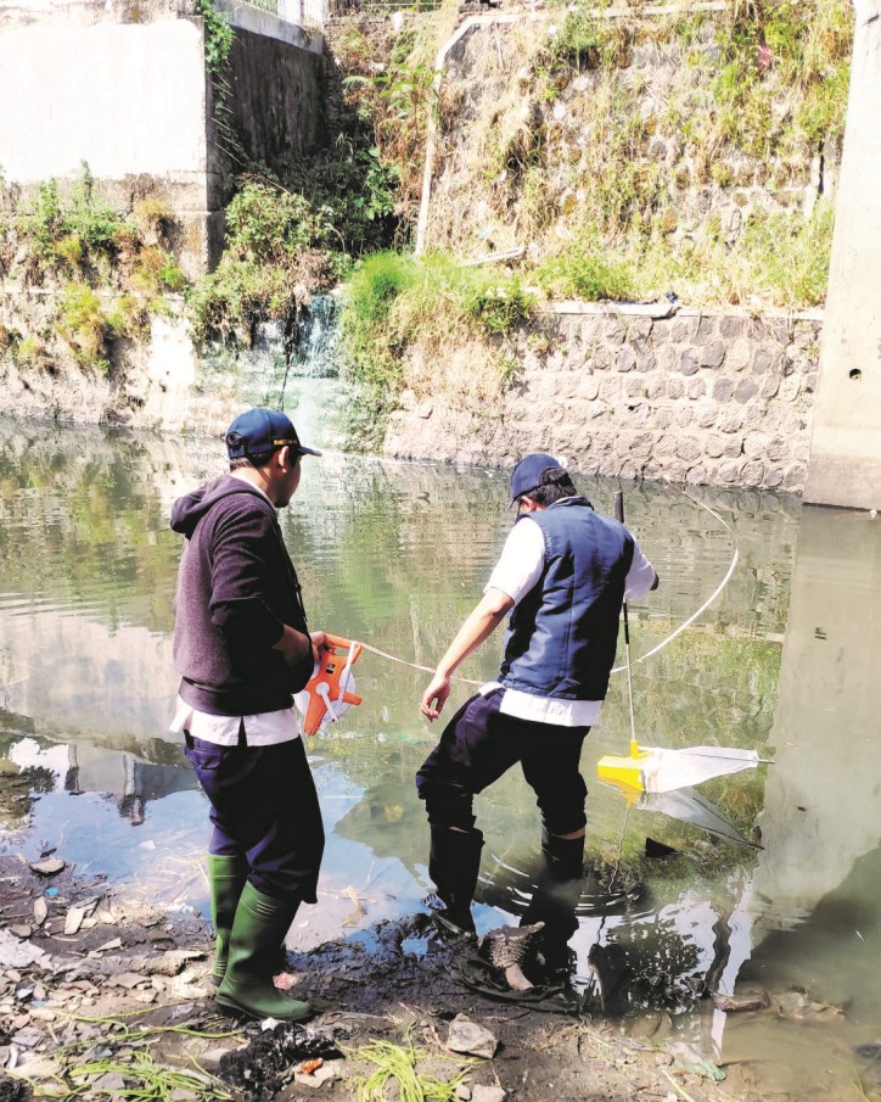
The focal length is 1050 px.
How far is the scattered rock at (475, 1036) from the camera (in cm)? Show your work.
Edges: (447, 1031), (498, 1041)
Physical span ≈ 15.4 cm
Apparent span = sqrt((498 - 447)^2 + (1041 - 1031)^2) = 52 px
Depth = focal length * physical span / apparent span = 1050 * 15.4 / 52 = 311.0 cm
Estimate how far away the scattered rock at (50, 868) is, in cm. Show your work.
Edges: (32, 871), (65, 862)
Physical span ≈ 13.8 cm
Apparent span = sqrt((65 - 32)^2 + (871 - 862)^2) = 34 px
Depth = focal length * physical span / apparent span = 1050 * 13.8 / 34 = 426.2 cm
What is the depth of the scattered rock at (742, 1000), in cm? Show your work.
Edges: (715, 1005), (769, 997)
Physical span ≈ 17.8 cm
Apparent span = sqrt((769 - 715)^2 + (1005 - 997)^2) = 55 px
Depth = focal length * physical span / apparent span = 1050 * 17.8 / 55 = 339.8 cm
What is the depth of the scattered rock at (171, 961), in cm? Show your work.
Edges: (149, 973), (201, 951)
Physical span ≈ 19.0 cm
Apparent span = sqrt((201 - 149)^2 + (973 - 951)^2) = 56 px
Depth = focal length * physical span / apparent span = 1050 * 19.0 / 56 = 356.2 cm
